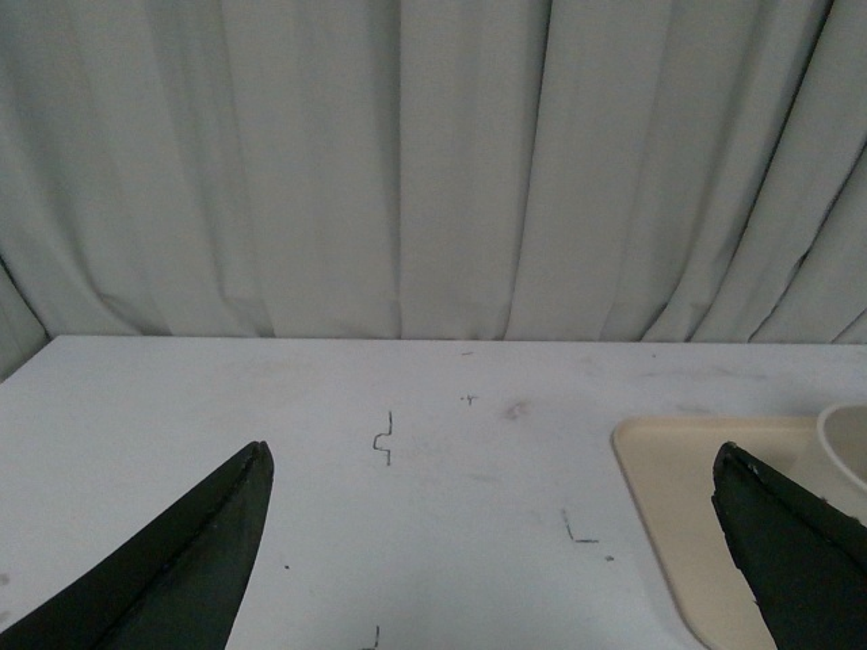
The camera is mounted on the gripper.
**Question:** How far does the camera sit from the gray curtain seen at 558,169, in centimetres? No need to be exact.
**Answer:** Roughly 48 centimetres.

